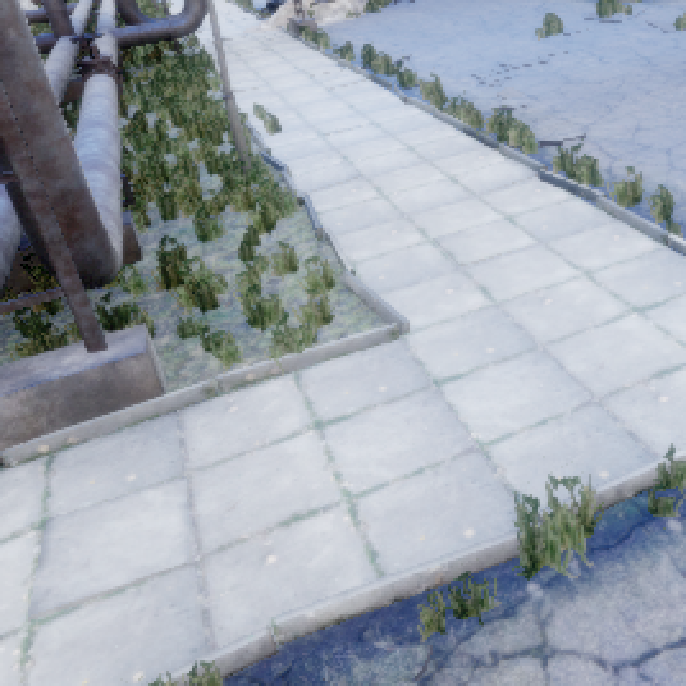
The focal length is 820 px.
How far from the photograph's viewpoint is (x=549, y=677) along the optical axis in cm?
430

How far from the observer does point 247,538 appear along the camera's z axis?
19.4 feet

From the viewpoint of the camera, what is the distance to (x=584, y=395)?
6273mm

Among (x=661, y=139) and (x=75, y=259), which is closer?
(x=75, y=259)

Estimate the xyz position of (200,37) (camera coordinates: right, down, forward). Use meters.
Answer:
(-4.98, -11.40, 31.18)

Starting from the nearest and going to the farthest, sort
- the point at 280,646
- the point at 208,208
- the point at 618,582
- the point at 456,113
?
the point at 618,582
the point at 280,646
the point at 208,208
the point at 456,113

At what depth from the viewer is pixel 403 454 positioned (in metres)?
6.26

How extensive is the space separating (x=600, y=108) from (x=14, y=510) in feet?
34.4

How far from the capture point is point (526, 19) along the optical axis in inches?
896

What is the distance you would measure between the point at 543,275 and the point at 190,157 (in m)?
8.68

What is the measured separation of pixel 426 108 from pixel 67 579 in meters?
11.4

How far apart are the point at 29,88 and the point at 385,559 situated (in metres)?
4.56

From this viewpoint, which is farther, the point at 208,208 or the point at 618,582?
the point at 208,208

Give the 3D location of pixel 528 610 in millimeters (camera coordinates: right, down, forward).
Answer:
(1079, 1500, 4696)

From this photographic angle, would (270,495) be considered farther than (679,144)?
No

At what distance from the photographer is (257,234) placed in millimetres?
10624

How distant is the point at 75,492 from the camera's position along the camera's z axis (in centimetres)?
694

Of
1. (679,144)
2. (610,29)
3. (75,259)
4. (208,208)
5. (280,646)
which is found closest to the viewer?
(280,646)

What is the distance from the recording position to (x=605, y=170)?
34.5 feet

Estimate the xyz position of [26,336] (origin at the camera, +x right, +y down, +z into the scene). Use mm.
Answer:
(-3188, -143, 9723)

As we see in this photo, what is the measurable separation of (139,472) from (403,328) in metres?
2.50

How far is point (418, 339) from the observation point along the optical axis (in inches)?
303

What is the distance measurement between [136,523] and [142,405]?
4.72 feet
